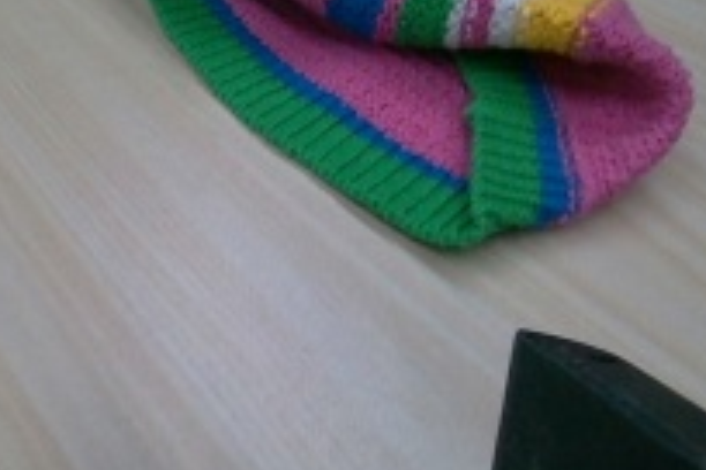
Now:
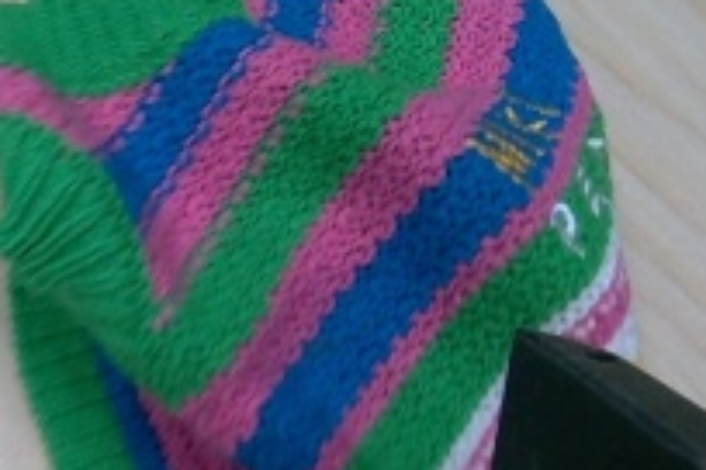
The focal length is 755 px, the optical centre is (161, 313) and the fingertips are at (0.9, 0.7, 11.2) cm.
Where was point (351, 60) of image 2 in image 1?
out of view
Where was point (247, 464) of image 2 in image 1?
[335, 17]
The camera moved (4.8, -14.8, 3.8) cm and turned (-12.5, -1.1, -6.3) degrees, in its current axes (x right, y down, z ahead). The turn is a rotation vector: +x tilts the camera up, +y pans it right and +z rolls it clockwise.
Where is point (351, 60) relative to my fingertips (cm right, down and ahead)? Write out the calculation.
In image 1: out of view, so can't triangulate
Estimated depth ≈ 17.9 cm
Right of the camera = (x − centre x) × depth / focal length = (351 − 161) × 17.9 / 755 = 4.5 cm
Down from the camera = (y − centre y) × depth / focal length = (60 − 313) × 17.9 / 755 = -6.0 cm
From the fingertips = (right, down, depth) − fingertips = (4.5, -6.0, 17.9) − (0.9, 0.7, 11.2) = (3.6, -6.7, 6.7) cm
Would the fingertips close on that exact spot? no
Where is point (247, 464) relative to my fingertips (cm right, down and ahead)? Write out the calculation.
In image 1: (335, 17)
Lens distortion: small
Without the rotation = (335, 17) rotated by (12.5, 1.1, 6.3) degrees = (417, -171)
Shift in y = -171 − 464 = -635 px
Pixels from centre = -171 − 313 = -484 px
Depth = (focal length × move down − pixels from centre × move ahead) / shift = (755 × (-14.8) − (-484) × 3.8) / (-635) = (-11174 − (-1839.2)) / (-635) = -9334.8 / (-635) = 14.7 cm
Right of the camera = (x − centre x) × depth / focal length = (247 − 161) × 14.7 / 755 = 1.7 cm
Down from the camera = (y − centre y) × depth / focal length = (464 − 313) × 14.7 / 755 = 2.9 cm
From the fingertips = (right, down, depth) − fingertips = (1.7, 2.9, 14.7) − (0.9, 0.7, 11.2) = (0.8, 2.2, 3.5) cm
Would the fingertips close on that exact spot? no
